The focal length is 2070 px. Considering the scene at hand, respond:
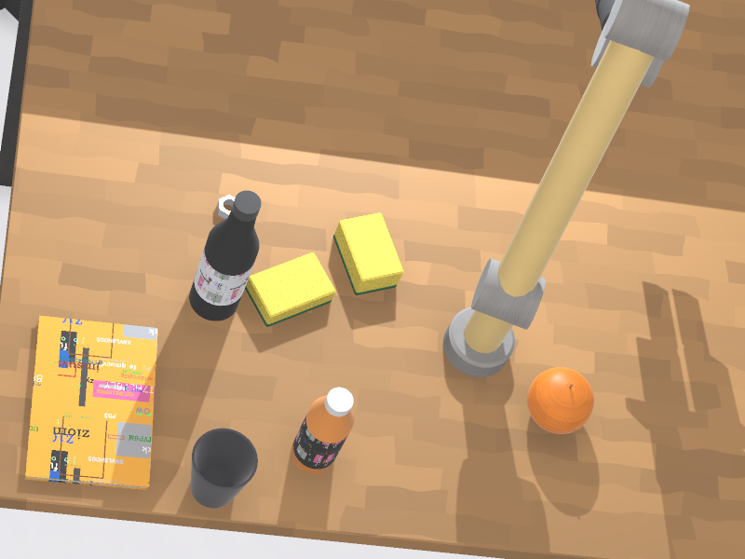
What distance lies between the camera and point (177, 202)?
2536mm

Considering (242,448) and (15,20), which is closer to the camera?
(242,448)

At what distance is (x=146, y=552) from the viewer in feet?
10.541

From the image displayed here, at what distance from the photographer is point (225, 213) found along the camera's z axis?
2530 millimetres

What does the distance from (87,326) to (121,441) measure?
149 mm

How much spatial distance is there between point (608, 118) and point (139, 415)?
639 mm

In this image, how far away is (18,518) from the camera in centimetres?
319.1

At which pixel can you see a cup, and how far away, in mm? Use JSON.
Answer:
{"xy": [221, 466], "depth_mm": 2373}

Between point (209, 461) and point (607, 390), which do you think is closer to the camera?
point (209, 461)

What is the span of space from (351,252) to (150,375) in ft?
0.967

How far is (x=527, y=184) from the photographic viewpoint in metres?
2.669

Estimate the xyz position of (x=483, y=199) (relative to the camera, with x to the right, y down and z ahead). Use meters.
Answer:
(0.142, -0.101, 2.642)

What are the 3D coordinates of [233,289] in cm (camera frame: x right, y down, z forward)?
(-16.2, 1.1, 240.4)

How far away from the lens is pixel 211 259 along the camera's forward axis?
7.745 ft

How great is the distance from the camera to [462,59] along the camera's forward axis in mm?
2740

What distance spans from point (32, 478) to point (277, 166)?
1.721 ft

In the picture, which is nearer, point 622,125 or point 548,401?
point 548,401

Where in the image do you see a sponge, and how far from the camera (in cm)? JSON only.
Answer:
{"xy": [368, 253], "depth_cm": 251.7}

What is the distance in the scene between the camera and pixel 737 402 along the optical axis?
2.585 metres
